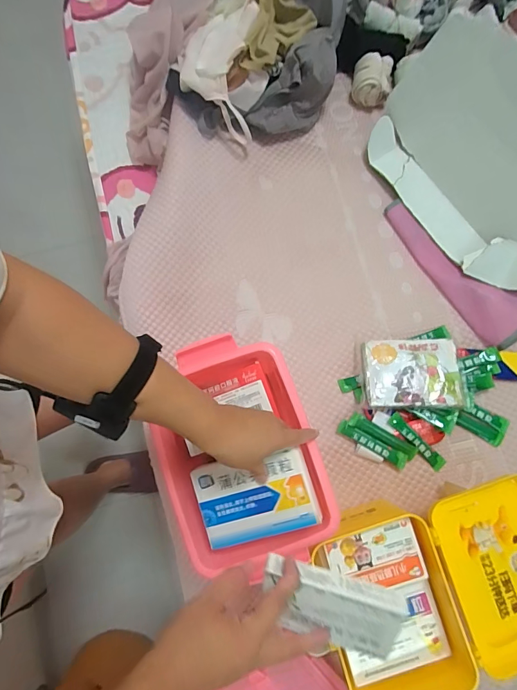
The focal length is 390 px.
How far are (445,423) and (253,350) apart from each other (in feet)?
1.167

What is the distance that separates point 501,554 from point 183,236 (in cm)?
68.9

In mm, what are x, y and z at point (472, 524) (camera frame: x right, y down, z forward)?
(298, 249, 539)

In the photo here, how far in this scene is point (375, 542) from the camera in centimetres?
52.3

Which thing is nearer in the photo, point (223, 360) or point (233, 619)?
point (233, 619)

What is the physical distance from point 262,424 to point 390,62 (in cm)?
75.6

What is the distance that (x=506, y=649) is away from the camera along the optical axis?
0.502 metres

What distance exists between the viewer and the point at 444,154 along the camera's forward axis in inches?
29.93

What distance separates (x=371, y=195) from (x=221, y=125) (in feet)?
1.010

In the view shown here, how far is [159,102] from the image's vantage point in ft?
2.360

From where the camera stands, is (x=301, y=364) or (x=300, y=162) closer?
(x=301, y=364)

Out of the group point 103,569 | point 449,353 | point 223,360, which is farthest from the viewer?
point 103,569

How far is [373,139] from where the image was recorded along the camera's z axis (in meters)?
0.729

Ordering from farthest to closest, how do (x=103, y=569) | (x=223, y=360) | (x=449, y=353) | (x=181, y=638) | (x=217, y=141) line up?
(x=103, y=569)
(x=217, y=141)
(x=449, y=353)
(x=223, y=360)
(x=181, y=638)

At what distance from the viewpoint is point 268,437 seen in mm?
410

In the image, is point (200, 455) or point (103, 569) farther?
point (103, 569)

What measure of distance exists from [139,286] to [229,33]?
457 millimetres

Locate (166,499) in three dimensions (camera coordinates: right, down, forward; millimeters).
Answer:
(-154, 260, 651)

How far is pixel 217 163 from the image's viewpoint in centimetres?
71.6

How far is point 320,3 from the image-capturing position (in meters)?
0.700

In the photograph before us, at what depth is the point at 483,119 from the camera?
2.282ft

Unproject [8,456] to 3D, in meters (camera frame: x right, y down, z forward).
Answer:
(-0.307, 0.136, 0.475)

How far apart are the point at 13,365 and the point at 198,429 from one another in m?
0.161
